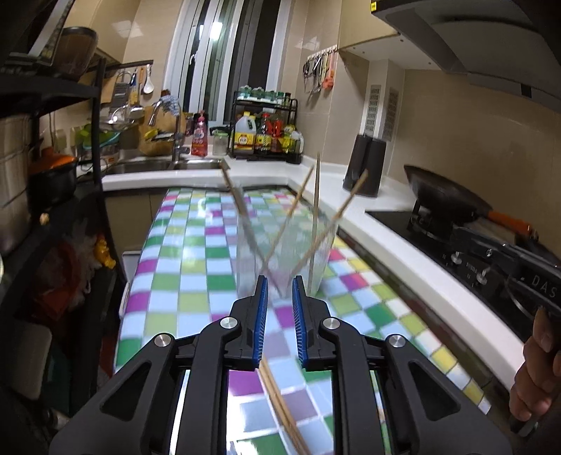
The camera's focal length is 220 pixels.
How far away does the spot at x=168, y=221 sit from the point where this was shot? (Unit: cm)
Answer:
52.3 cm
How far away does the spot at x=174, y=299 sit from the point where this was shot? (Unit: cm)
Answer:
30.3 cm
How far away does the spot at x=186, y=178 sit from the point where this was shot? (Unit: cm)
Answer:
76.4 cm
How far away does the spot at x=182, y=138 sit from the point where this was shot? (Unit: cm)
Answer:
109.9 cm
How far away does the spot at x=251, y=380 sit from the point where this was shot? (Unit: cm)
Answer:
21.3 cm
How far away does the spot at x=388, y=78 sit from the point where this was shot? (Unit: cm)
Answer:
81.0 cm
